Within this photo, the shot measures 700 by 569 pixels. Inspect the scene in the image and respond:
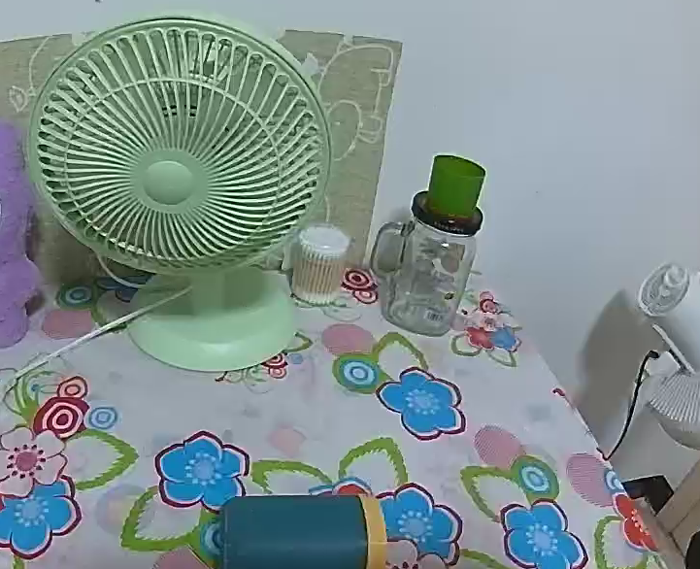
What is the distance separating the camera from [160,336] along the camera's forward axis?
552 millimetres

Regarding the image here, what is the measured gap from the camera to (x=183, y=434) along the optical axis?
47.5cm

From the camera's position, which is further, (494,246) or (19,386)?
(494,246)

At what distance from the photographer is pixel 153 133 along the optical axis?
1.215 ft

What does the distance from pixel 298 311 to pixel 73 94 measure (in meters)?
0.353

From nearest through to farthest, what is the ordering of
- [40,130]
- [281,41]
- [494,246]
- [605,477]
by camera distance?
[40,130], [605,477], [281,41], [494,246]

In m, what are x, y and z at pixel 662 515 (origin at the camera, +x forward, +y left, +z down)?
(1.407, -0.896, 0.561)

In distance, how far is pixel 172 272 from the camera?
471 millimetres

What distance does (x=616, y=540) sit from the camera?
0.464 meters

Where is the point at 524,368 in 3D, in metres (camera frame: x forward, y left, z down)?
(0.638, -0.194, 0.084)

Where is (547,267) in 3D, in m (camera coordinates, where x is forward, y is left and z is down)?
(0.857, -0.292, -0.037)

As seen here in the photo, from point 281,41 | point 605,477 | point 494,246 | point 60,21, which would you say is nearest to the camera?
point 60,21

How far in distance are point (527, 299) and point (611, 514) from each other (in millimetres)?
434

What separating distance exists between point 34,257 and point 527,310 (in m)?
0.689

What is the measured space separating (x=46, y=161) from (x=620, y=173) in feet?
2.402

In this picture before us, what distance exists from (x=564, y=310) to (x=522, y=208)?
22.3 cm

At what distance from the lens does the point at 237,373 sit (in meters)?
0.550

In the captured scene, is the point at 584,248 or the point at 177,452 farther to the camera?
the point at 584,248

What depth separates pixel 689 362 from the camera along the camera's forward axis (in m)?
0.789

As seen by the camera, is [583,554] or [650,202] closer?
[583,554]

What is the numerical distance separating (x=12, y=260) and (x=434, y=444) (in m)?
0.434

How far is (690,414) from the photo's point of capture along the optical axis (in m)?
0.770

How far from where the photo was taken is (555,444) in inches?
21.65
